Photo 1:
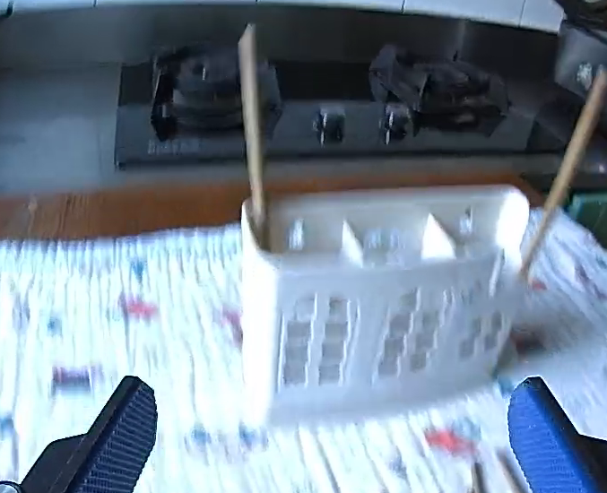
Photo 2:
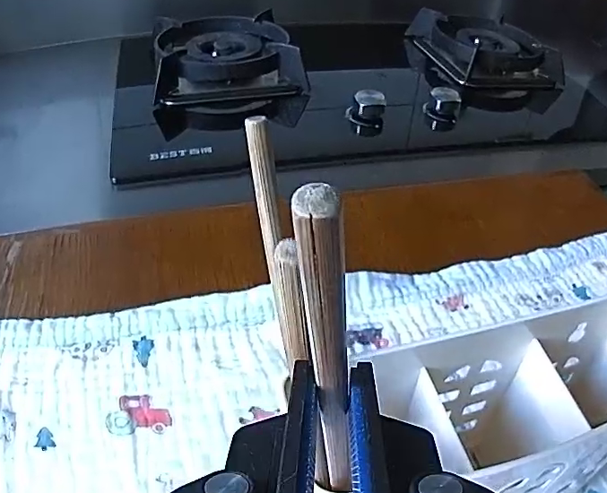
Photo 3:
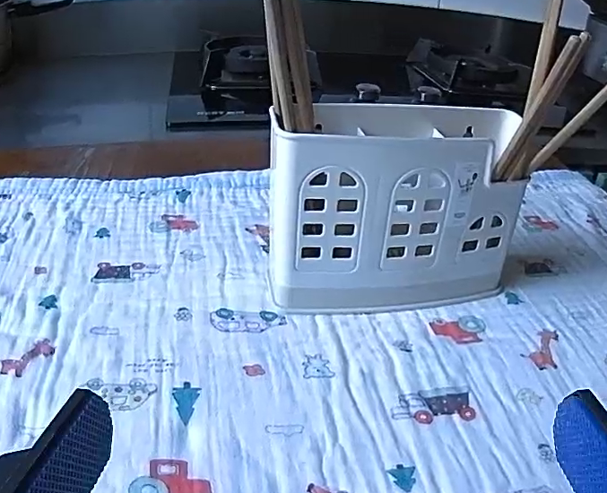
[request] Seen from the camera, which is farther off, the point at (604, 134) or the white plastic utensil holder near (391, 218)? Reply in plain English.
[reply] Of the point at (604, 134) and the white plastic utensil holder near (391, 218), the one sitting further away is the point at (604, 134).
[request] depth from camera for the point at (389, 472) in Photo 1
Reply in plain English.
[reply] From the look of it, the point at (389, 472) in Photo 1 is 34.3 centimetres from the camera.
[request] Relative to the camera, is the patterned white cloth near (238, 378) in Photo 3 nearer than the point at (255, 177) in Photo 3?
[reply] yes
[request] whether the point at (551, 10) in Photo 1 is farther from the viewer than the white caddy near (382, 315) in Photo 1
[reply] yes
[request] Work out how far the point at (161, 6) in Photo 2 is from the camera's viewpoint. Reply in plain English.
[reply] The depth of the point at (161, 6) in Photo 2 is 87.7 centimetres.
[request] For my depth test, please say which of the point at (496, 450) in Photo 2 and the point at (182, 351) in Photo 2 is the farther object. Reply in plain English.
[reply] Out of the point at (496, 450) in Photo 2 and the point at (182, 351) in Photo 2, the one further from the camera is the point at (182, 351) in Photo 2.
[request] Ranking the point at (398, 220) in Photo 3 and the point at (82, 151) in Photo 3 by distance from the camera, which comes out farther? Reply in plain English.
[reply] Measured from the camera, the farther of the point at (398, 220) in Photo 3 and the point at (82, 151) in Photo 3 is the point at (82, 151) in Photo 3.
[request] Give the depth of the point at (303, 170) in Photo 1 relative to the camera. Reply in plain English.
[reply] The range from the camera to the point at (303, 170) in Photo 1 is 72.9 centimetres.
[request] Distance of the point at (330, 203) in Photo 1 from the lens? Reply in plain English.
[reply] The point at (330, 203) in Photo 1 lies at roughly 34.7 centimetres from the camera.
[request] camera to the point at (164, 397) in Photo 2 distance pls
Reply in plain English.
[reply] The image puts the point at (164, 397) in Photo 2 at a depth of 36.4 centimetres.
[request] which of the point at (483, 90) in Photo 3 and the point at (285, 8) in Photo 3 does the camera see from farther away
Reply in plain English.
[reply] Between the point at (483, 90) in Photo 3 and the point at (285, 8) in Photo 3, the one lying at greater depth is the point at (483, 90) in Photo 3.
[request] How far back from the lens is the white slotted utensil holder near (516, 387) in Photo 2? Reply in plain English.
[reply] Looking through the camera, the white slotted utensil holder near (516, 387) in Photo 2 is about 26.8 centimetres away.
